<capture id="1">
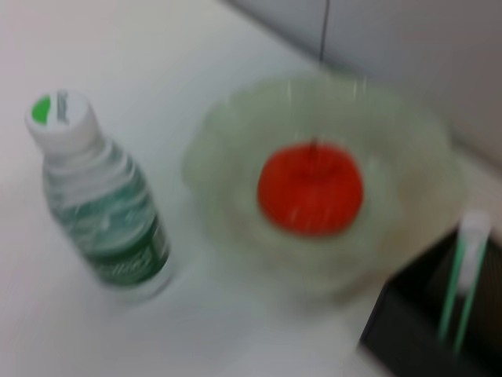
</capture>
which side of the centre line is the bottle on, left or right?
Left
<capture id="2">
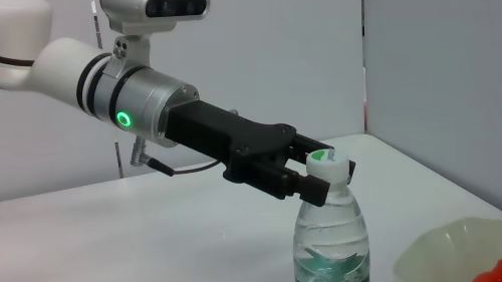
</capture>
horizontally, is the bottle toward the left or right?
Right
